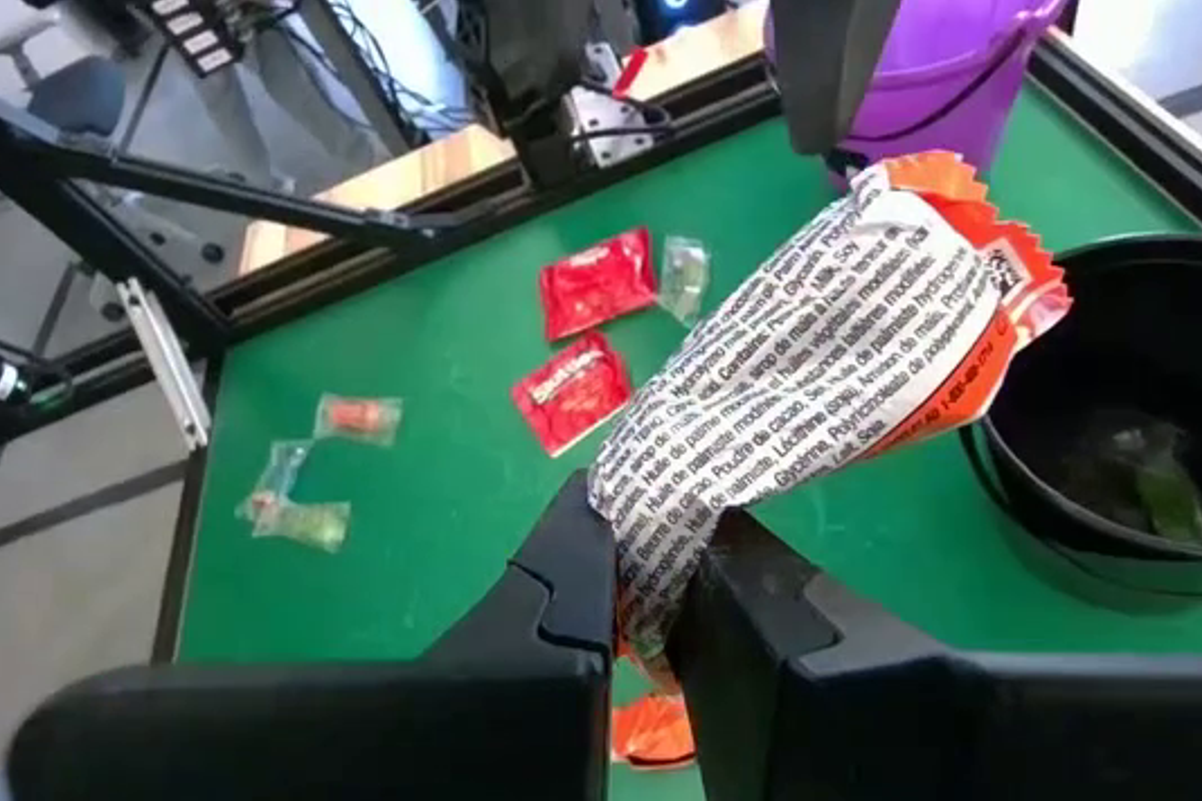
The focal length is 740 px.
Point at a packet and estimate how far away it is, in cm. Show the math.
Location: (597, 284)
Opposite edges: (543, 305), (652, 263)
Apparent size = sqrt((652 - 543)**2 + (305 - 263)**2) = 117 px
Real size ~ 9.0 cm
Depth = focal length * real size / apparent size = 740 * 9.0 / 117 = 56.9 cm
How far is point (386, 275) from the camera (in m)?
0.666
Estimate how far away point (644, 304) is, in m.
0.534
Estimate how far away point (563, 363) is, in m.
0.531
